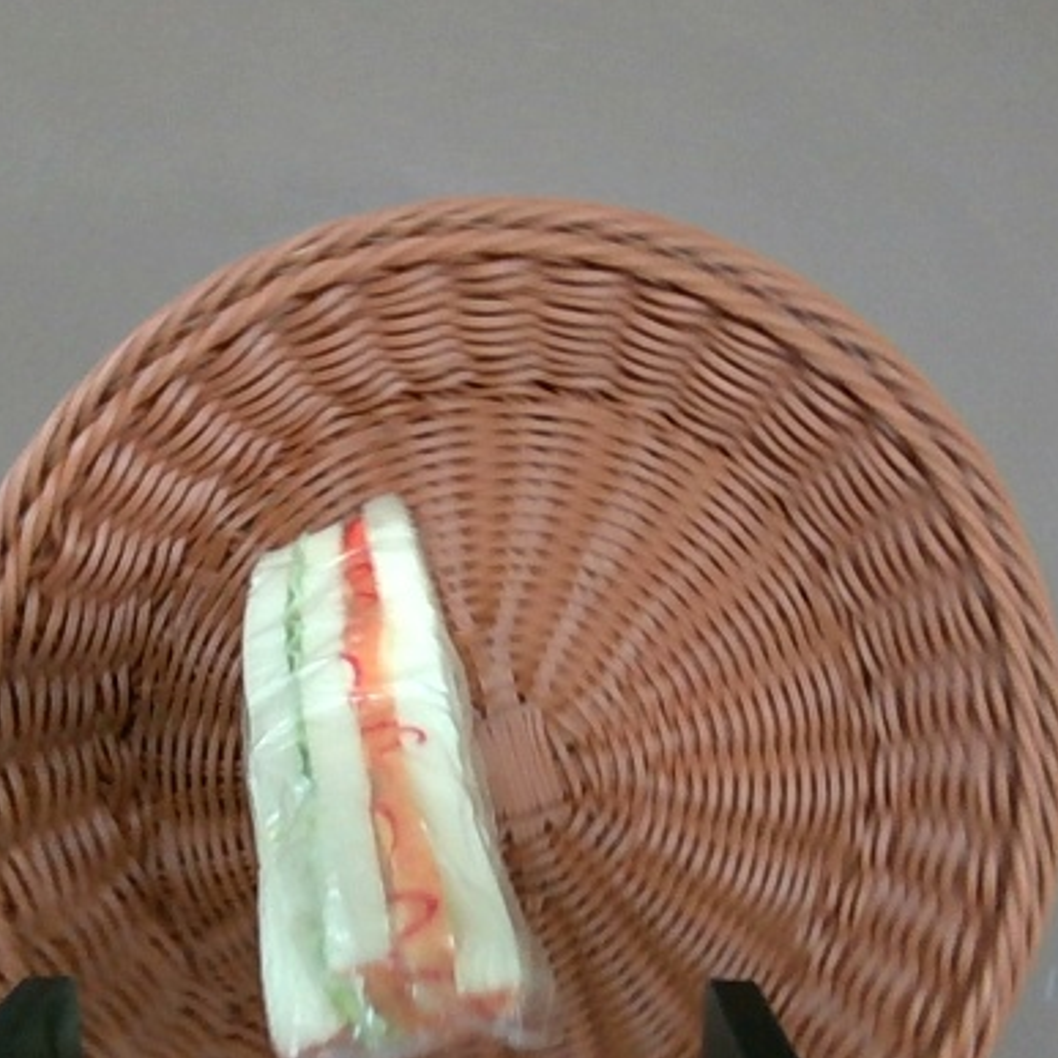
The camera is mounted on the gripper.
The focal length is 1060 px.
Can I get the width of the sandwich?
2.0 inches
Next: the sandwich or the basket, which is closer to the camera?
The sandwich
